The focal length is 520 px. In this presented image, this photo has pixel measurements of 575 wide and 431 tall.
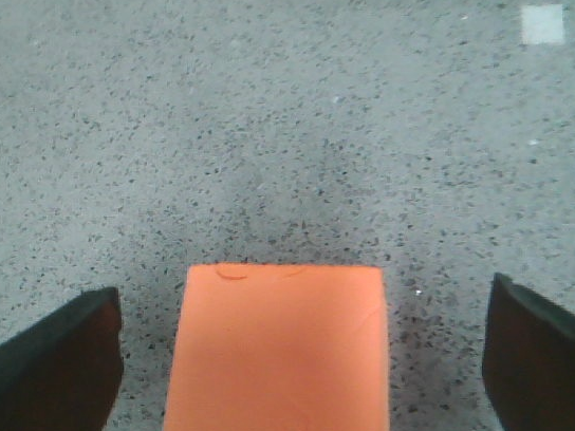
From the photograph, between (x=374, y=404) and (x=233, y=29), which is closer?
(x=374, y=404)

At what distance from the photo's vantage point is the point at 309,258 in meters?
0.215

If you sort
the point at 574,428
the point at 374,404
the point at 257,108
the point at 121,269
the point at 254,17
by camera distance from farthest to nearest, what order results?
the point at 254,17
the point at 257,108
the point at 121,269
the point at 374,404
the point at 574,428

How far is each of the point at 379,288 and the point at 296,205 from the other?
102mm

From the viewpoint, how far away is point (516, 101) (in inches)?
8.91

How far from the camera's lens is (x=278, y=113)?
0.799ft

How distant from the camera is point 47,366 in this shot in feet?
0.274

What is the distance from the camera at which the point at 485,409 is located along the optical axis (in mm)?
185

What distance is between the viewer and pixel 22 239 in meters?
0.233

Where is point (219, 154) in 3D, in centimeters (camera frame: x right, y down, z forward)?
(-3.1, -2.8, 23.9)

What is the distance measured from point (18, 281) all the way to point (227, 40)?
5.82 inches

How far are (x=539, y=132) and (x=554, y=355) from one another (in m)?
0.161

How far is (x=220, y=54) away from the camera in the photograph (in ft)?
0.855

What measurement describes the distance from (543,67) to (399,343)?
0.139m

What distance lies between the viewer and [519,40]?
23.7 centimetres

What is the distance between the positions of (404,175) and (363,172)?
0.018m

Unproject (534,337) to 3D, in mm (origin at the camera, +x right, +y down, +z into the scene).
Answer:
(42, 21, 89)

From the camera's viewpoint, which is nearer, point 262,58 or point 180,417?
point 180,417

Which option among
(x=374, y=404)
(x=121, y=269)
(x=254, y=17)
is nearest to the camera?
(x=374, y=404)

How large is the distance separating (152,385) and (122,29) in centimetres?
18.3

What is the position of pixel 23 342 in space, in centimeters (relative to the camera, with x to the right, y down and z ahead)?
(-4.4, 2.1, 9.0)

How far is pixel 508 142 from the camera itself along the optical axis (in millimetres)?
220
